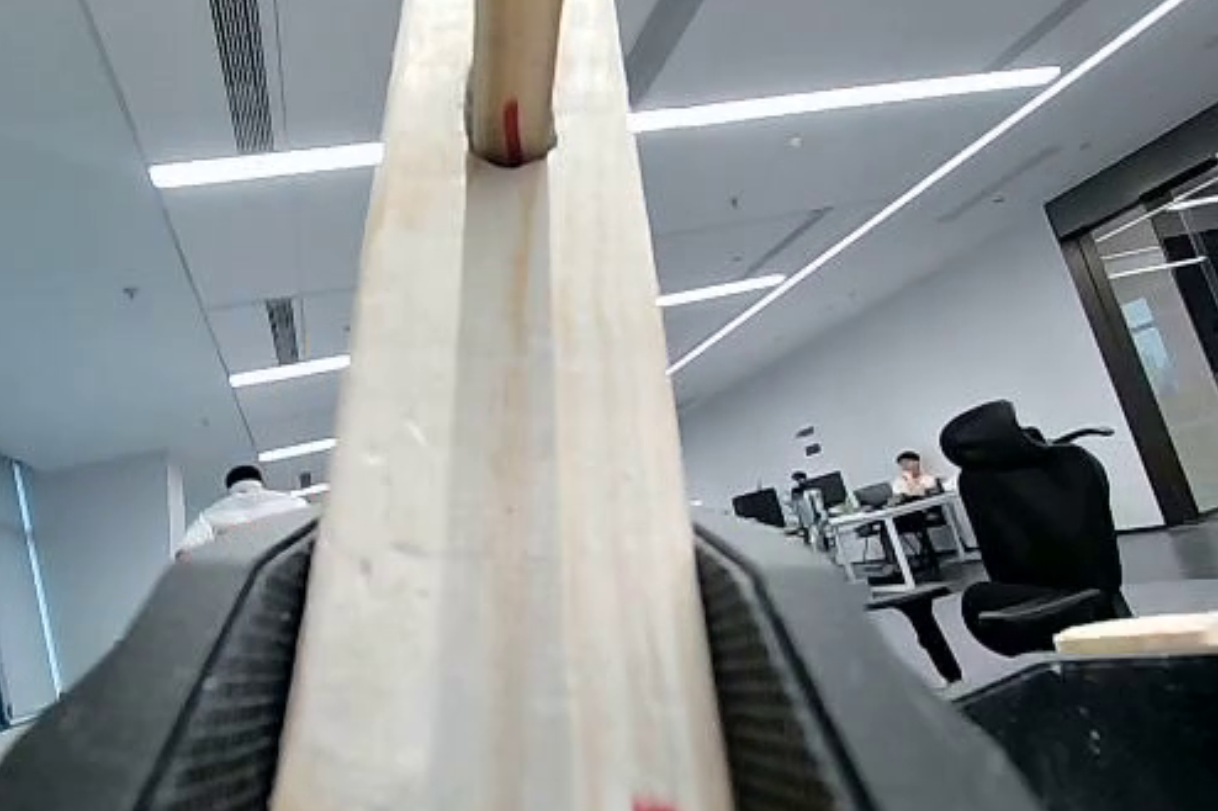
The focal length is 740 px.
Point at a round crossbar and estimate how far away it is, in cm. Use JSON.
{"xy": [521, 20], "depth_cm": 8.9}
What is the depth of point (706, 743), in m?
0.068
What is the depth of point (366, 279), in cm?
9.8
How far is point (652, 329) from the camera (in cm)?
9.3
